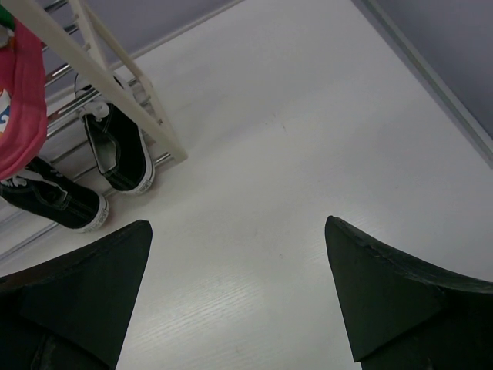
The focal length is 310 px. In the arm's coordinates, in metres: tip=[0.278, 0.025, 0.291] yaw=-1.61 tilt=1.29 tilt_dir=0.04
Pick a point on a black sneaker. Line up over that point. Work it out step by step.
Black sneaker: at (38, 190)
Going straight down, the gripper lands at: (299, 282)
Gap right in the image ≈ -0.334 m
Gap up in the image ≈ 0.121 m
Image right, in the arm's axes = (cos(yaw), sin(yaw)) = (cos(-1.61), sin(-1.61)) = (-0.039, -0.999)
Image up, in the arm's axes = (-sin(yaw), cos(yaw)) = (0.999, -0.039)
Move = gap right · image right + gap up · image up = -0.334 · (-0.039, -0.999) + 0.121 · (0.999, -0.039) = (0.134, 0.329) m
New position = tip + move = (0.278, 0.025) + (0.134, 0.329) = (0.412, 0.354) m
Length of the move = √(0.134² + 0.329²) = 0.355 m
Lined up before the move (within 0.02 m)? 0.355 ≥ 0.02, so no
